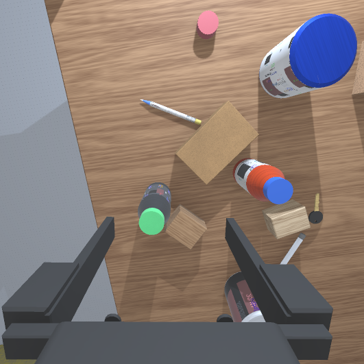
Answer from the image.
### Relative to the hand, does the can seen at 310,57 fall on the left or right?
right

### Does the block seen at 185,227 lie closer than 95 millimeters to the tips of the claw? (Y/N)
N

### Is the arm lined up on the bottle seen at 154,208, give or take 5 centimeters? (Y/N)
Y

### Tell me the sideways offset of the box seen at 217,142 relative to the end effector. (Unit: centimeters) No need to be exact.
7 centimeters to the right

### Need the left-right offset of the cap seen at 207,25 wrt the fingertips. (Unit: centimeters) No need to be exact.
5 centimeters to the right

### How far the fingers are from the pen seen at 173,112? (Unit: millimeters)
258 millimeters

